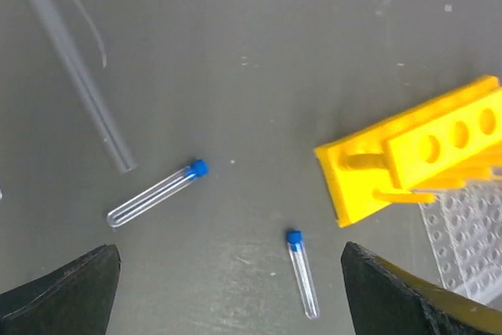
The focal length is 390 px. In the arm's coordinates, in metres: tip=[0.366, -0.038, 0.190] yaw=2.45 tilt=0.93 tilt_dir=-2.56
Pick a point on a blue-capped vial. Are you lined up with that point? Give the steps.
Blue-capped vial: at (195, 170)
Where the gripper would land if lowered vertically: (153, 228)
Offset right in the picture ≈ 0.031 m
Offset up in the picture ≈ 0.045 m
Picture right, in the arm's axes = (cos(yaw), sin(yaw)) = (cos(2.45), sin(2.45)) = (-0.770, 0.638)
Picture up, in the arm's axes = (-sin(yaw), cos(yaw)) = (-0.638, -0.770)
Move = offset right * picture right + offset up * picture up = 0.031 * (-0.770, 0.638) + 0.045 * (-0.638, -0.770) = (-0.053, -0.015) m
New position = tip + move = (0.366, -0.038) + (-0.053, -0.015) = (0.313, -0.053) m
Distance to move = sqrt((-0.053)^2 + (-0.015)^2) = 0.055 m
Lined up (within 0.02 m)? 0.055 >= 0.02, so no
